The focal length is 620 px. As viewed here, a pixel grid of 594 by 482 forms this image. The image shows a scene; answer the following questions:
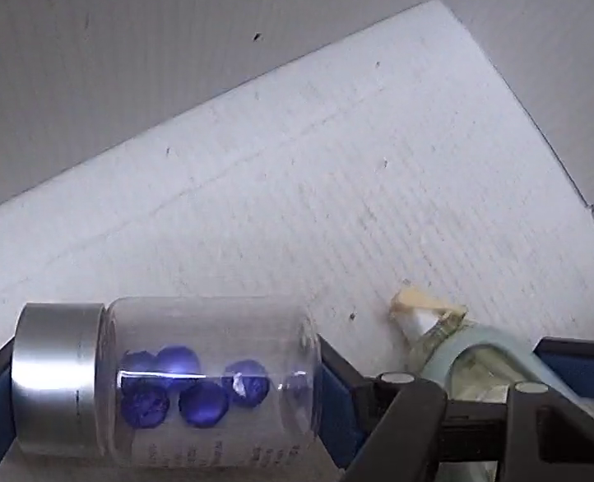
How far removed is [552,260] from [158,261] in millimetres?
136

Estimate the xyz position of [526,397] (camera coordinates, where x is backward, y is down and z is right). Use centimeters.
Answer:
(-9.6, 2.6, 3.9)

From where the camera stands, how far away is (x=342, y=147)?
19.8 centimetres

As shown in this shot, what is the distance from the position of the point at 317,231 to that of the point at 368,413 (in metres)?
0.086

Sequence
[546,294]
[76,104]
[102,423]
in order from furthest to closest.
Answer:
[546,294], [76,104], [102,423]

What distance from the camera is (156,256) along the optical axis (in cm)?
17.4

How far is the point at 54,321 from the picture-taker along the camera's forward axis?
4.84 inches

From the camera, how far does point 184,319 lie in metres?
0.136

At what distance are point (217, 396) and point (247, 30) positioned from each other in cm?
9.9

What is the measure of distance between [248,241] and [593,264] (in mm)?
130

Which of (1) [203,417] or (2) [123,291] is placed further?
(2) [123,291]

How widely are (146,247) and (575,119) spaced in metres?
0.153

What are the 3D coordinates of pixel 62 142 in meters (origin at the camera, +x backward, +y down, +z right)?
(-0.157, -0.027, -0.063)

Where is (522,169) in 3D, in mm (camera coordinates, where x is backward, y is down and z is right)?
(-215, -24, 83)

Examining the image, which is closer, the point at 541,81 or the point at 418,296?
the point at 418,296

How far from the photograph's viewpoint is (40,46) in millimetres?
117

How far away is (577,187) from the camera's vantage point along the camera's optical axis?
21.6 centimetres

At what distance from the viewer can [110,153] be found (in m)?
0.178

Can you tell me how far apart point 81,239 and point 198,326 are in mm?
56

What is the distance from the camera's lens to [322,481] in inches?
6.59

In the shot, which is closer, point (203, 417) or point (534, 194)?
point (203, 417)

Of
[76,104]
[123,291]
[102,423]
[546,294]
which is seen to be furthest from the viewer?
[546,294]

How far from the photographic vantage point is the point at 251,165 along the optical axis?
0.617ft
